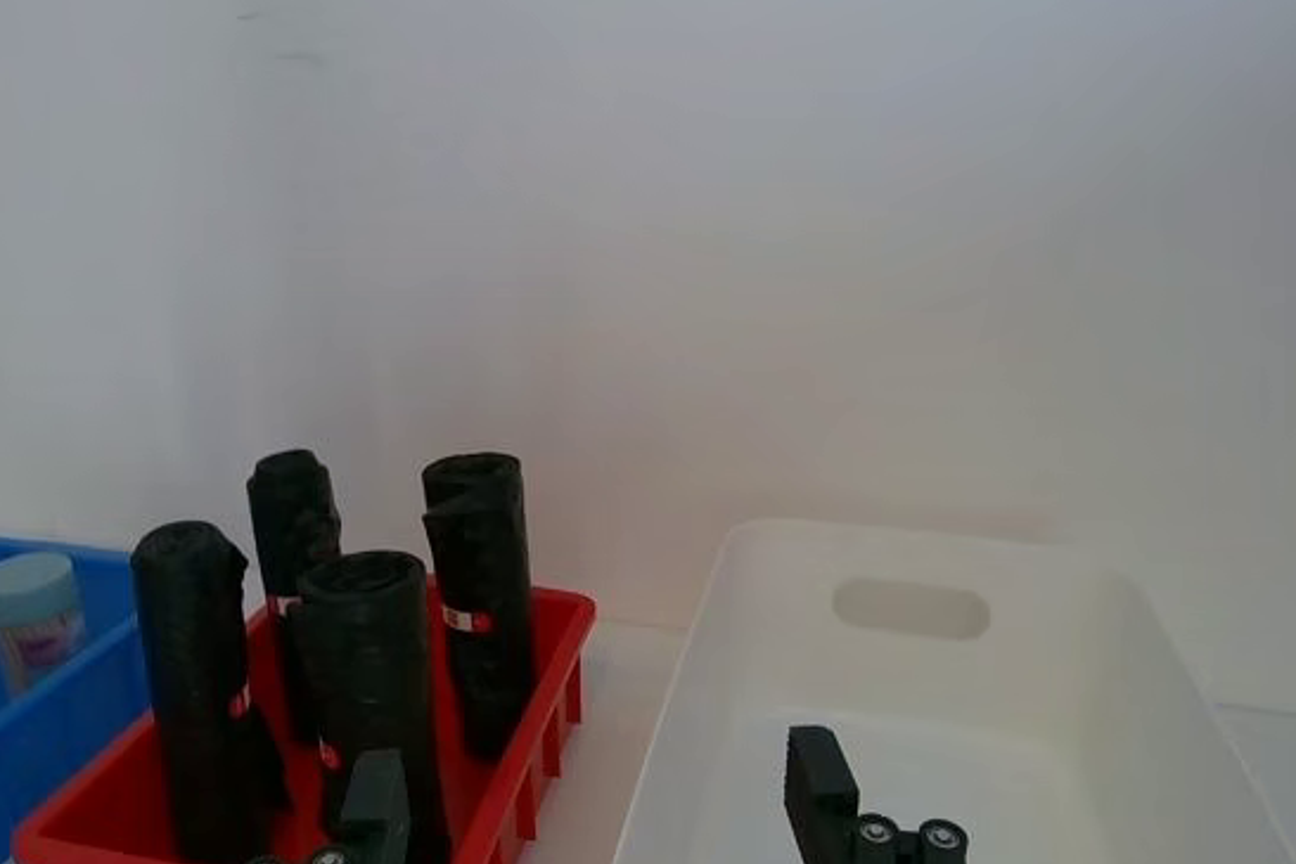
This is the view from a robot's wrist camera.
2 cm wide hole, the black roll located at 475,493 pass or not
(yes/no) No.
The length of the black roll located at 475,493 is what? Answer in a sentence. I make the black roll located at 475,493 about 15.8 cm.
